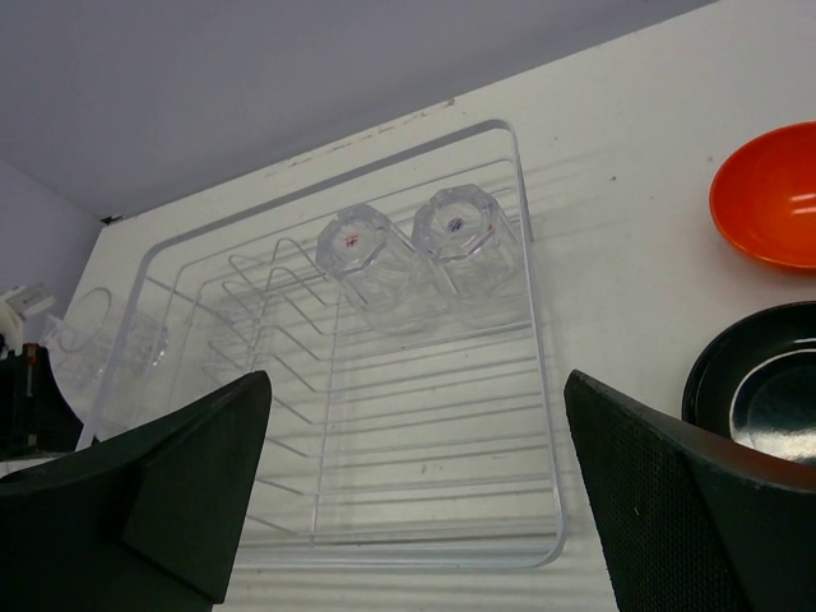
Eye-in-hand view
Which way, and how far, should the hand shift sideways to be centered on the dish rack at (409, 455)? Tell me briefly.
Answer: It comes to 0.5 centimetres left.
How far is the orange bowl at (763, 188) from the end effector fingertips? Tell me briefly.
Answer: 32.7 centimetres, roughly.
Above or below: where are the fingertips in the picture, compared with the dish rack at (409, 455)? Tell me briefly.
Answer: The fingertips appear above the dish rack at (409, 455) in the picture.
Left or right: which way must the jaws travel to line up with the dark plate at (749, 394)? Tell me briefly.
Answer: right
